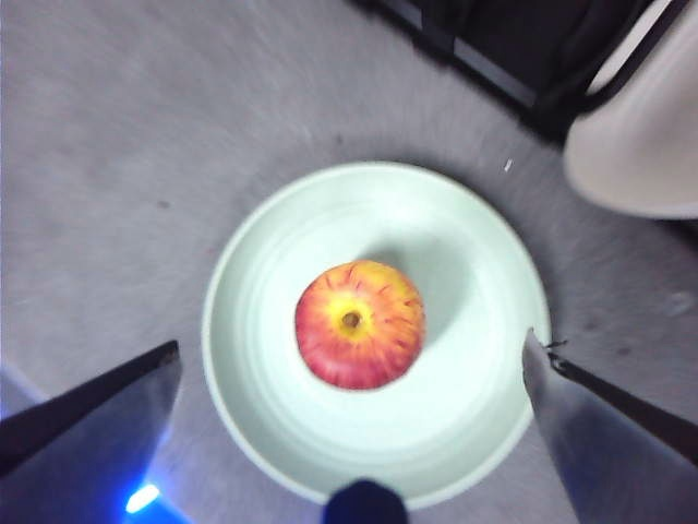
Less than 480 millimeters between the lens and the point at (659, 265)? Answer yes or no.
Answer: yes
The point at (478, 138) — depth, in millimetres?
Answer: approximately 306 millimeters
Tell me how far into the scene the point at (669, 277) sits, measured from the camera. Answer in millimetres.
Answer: approximately 297 millimeters
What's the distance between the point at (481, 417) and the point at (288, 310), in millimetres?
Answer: approximately 132 millimeters
